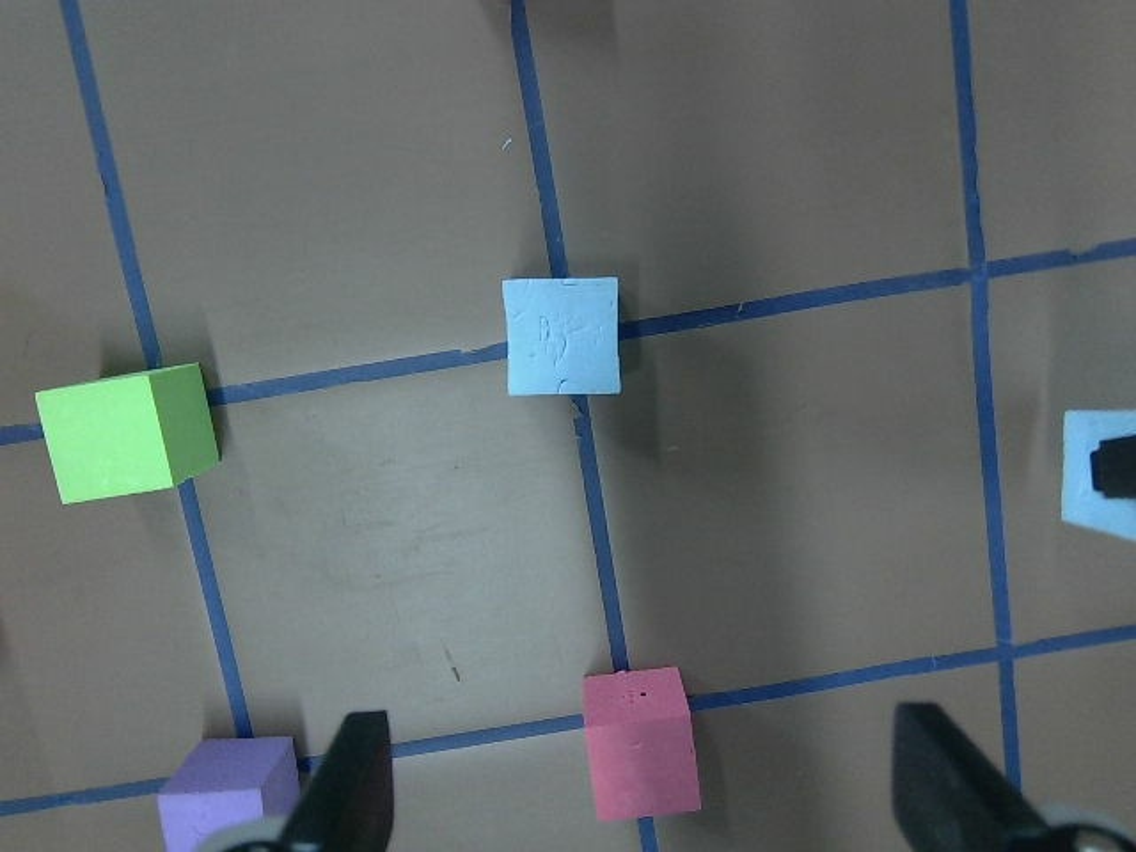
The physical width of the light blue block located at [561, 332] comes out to 2.2 in.
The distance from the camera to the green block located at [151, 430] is 16.7 in.
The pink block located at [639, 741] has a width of 2.3 in.
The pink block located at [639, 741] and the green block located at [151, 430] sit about 12.2 in from each other.
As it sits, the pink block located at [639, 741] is 2.3 in tall.
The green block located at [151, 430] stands 2.4 in high.
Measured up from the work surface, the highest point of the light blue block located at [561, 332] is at 2.3 in.
